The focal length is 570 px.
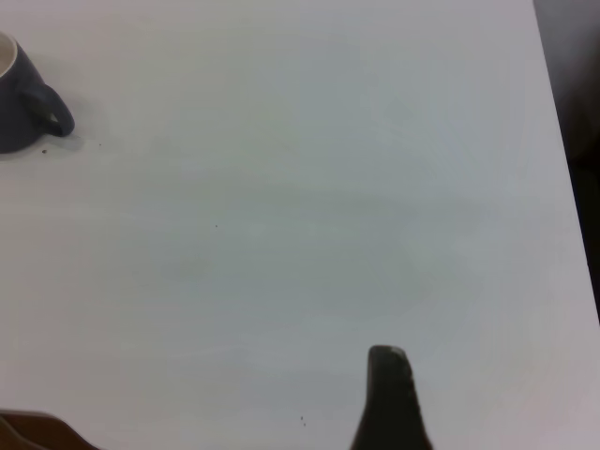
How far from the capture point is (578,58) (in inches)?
33.14

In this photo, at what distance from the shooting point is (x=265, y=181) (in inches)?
21.77

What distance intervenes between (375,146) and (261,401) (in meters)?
0.28

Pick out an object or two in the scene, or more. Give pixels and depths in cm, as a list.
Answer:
- mug [20,104]: 51.2 cm

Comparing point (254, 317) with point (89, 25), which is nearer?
point (254, 317)

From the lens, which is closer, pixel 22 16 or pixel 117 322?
pixel 117 322

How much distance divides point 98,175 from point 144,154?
0.05 m

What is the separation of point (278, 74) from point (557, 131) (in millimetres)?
297

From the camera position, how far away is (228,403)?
0.45 metres

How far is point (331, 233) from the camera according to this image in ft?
1.73

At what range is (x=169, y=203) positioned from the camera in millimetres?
537

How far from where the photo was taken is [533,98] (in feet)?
2.02

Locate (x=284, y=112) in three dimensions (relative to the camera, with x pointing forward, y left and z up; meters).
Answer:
(0.595, 0.011, 0.122)

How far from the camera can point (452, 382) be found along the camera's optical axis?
0.46m

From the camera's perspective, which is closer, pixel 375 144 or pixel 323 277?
pixel 323 277

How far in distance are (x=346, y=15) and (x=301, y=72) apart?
10.5 cm

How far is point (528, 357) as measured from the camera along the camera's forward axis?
477 millimetres

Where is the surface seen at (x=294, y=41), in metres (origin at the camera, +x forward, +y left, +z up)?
(0.645, 0.000, 0.212)
